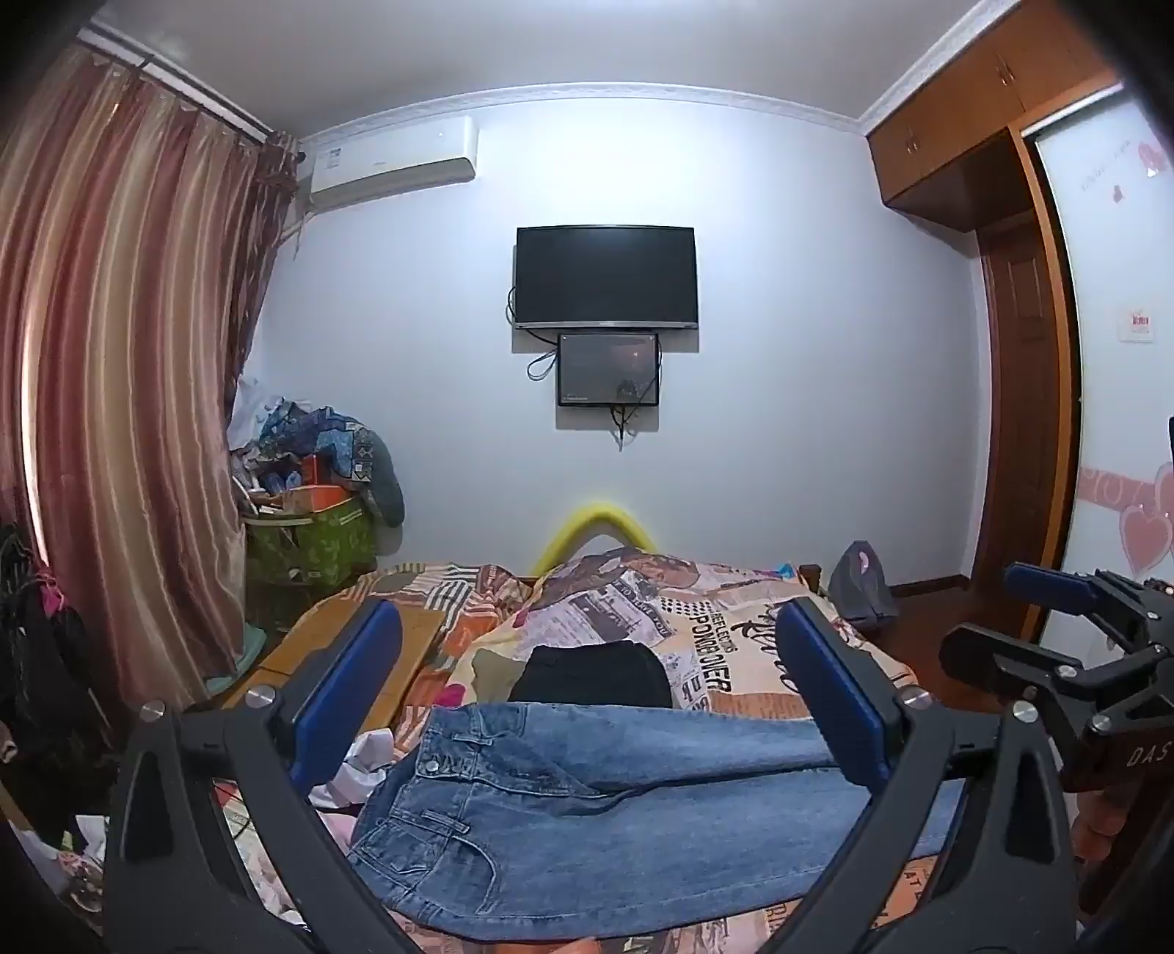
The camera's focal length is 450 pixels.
What's the distance from my viewpoint to the smaller screen?
=> about 1.73 metres
the smaller screen how wide
=> about 0.39 metres
I'm trying to figure out if the dark television or the folded black garment is closer to the camera. Which?
=> the folded black garment
Estimate, in the real 3D scene, the distance from the folded black garment seen at (591, 674) to the dark television seen at (606, 276).
=> about 1.50 metres
